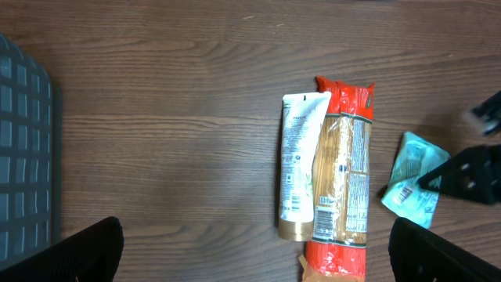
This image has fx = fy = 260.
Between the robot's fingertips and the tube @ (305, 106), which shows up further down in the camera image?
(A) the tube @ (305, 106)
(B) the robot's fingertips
(B)

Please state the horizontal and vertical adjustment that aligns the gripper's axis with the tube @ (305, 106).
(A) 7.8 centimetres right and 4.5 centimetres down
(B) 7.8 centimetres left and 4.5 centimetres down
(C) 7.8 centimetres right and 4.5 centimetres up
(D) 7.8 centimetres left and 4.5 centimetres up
(A)

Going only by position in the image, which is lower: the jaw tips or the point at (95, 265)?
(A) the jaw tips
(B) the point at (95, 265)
(B)

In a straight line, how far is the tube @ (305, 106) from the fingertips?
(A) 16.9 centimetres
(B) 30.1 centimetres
(B)

